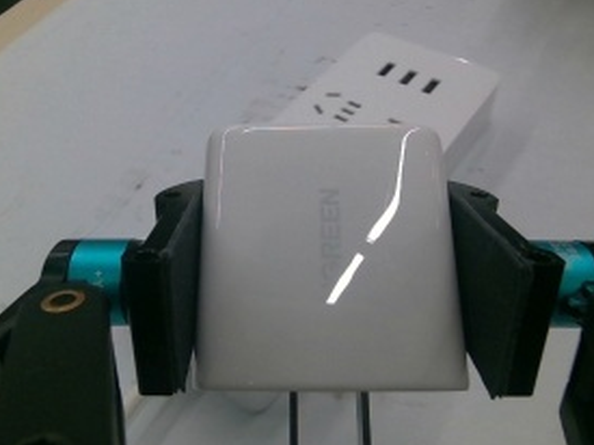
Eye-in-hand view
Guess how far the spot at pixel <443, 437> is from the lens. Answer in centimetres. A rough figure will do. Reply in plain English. Along the camera's viewing axis, the spot at pixel <443, 437> is 18 centimetres out.
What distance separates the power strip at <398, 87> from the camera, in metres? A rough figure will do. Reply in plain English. The power strip at <398, 87> is at a depth of 0.26 metres.
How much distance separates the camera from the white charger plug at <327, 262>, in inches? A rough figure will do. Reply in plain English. Measured from the camera, the white charger plug at <327, 262> is 3 inches away.
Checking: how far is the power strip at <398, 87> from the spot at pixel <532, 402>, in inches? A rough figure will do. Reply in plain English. As the crow flies, the power strip at <398, 87> to the spot at pixel <532, 402> is 7 inches.
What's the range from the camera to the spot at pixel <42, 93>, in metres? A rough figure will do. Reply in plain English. The distance from the camera to the spot at pixel <42, 93> is 0.34 metres.
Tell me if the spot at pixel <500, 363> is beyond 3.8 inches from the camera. no
